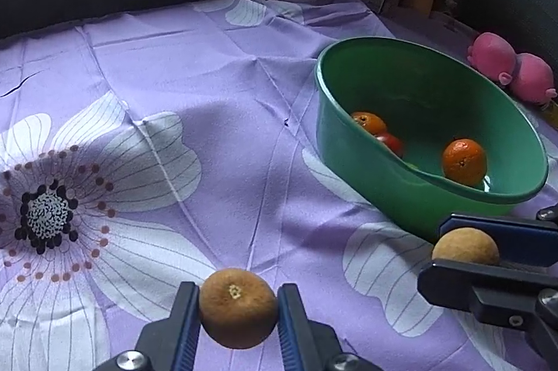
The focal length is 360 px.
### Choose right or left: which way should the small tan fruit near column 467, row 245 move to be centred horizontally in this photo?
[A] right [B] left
B

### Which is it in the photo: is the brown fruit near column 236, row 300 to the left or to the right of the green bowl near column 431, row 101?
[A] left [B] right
A

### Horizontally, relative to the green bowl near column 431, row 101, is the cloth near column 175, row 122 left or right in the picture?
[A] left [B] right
A

